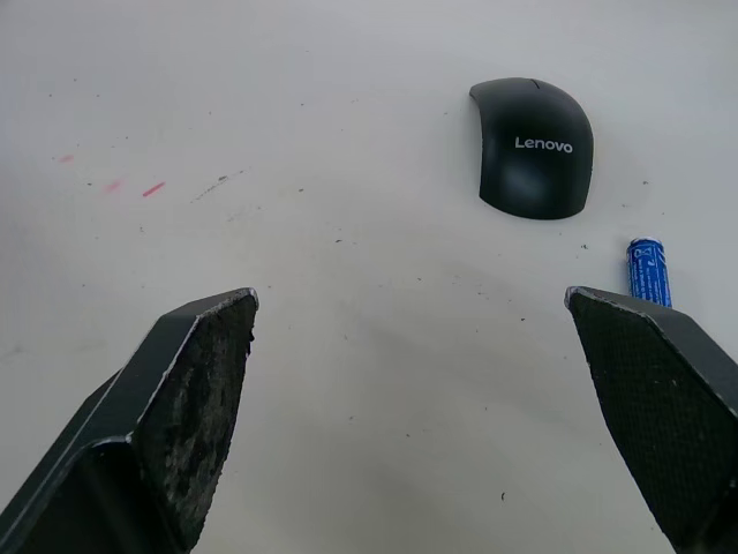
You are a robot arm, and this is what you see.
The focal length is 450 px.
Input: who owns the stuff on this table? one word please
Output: unknown
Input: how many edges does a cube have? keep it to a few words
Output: it has twelve edges
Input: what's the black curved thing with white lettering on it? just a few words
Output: a lenovo computer mouse
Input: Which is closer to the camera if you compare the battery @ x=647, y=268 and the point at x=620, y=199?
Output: The battery @ x=647, y=268
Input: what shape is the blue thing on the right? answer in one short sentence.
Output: it's a small cylinder.
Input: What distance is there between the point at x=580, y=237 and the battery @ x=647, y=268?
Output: Approximately 2.9 centimeters
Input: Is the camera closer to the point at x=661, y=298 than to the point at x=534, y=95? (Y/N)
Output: Y
